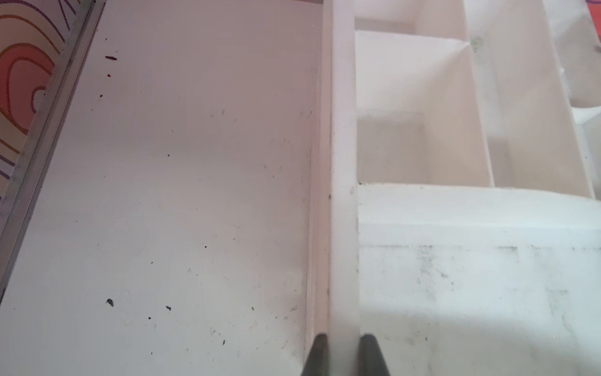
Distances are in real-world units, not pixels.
| the spot at pixel <212, 244> to the spot at pixel <120, 156> straight line | 14 centimetres |
| farther object (the spot at pixel <206, 323> | the spot at pixel <120, 156>) | the spot at pixel <120, 156> |
| distance camera to the spot at pixel <62, 125> | 40 centimetres |
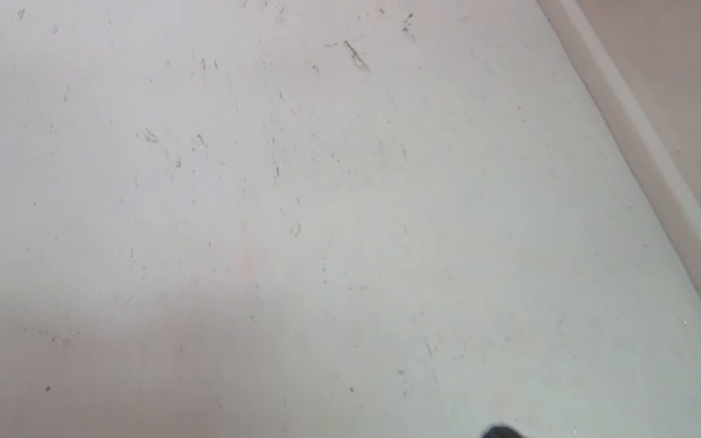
| the spot at pixel <460, 218> to the spot at pixel <406, 177> straight line | 2 centimetres |
| farther object (the spot at pixel <406, 177> | the spot at pixel <71, 187>) | the spot at pixel <406, 177> |
| distance camera to the spot at pixel <612, 376> | 20 centimetres |
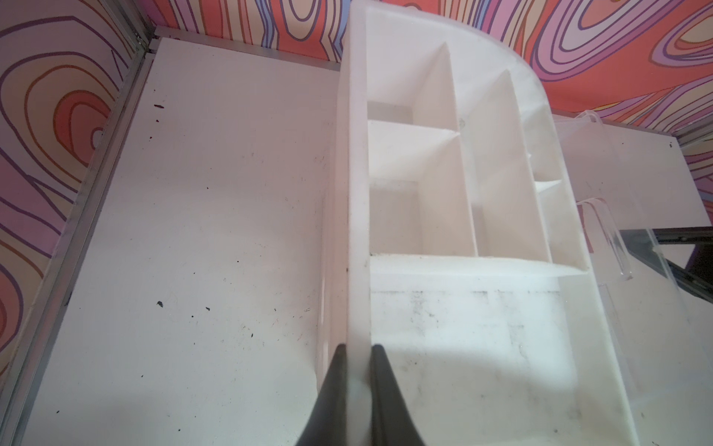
| the spot at pixel <524, 188> to the spot at pixel <241, 250> straight line | 32 centimetres |
| farther object (the spot at pixel <241, 250> | the spot at pixel <631, 204>) | the spot at pixel <631, 204> |
| distance camera to the spot at pixel <480, 19> | 41 centimetres |
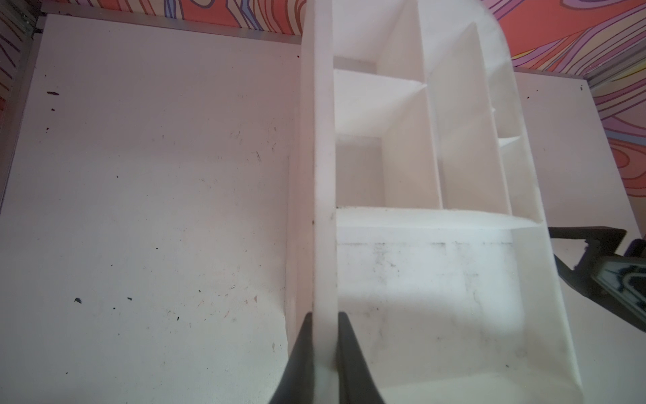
| the spot at pixel <269, 149> to the spot at pixel <229, 27> straight line | 24 centimetres |
| distance camera to the spot at pixel <524, 326> | 17 centimetres |
